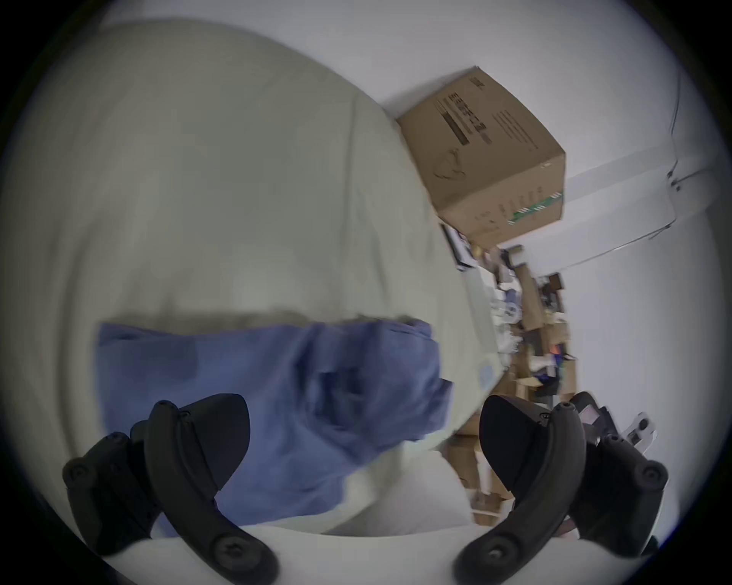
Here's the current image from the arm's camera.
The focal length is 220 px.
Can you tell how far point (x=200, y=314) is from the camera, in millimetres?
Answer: It's 137 millimetres away.
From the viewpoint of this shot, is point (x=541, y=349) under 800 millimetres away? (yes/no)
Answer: No
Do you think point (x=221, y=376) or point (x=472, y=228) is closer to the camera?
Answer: Point (x=221, y=376) is the nearer one.
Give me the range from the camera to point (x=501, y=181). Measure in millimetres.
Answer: Roughly 517 millimetres.
